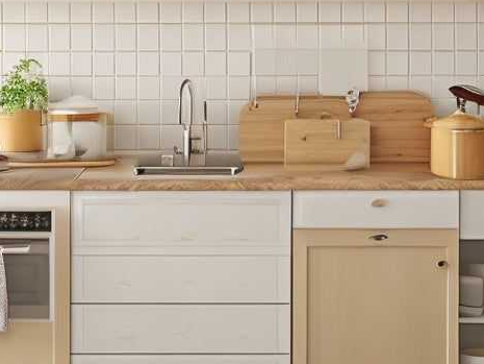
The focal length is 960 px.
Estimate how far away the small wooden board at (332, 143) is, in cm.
363.1
